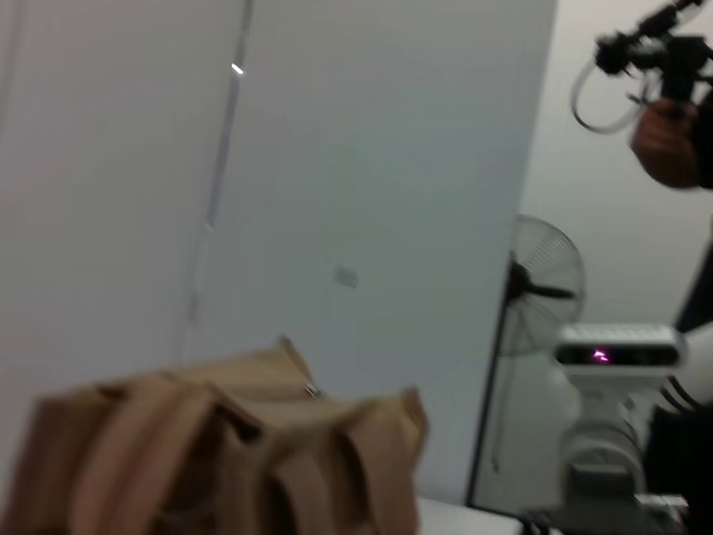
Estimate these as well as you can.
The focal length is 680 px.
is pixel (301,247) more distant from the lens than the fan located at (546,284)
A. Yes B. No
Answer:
B
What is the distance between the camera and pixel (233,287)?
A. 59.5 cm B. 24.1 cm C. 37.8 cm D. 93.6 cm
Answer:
D
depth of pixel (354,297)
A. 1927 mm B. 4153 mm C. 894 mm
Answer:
C
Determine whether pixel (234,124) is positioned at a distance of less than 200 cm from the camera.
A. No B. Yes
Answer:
B
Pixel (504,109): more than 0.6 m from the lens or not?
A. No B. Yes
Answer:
B
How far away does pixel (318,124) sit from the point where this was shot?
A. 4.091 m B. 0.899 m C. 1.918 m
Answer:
B
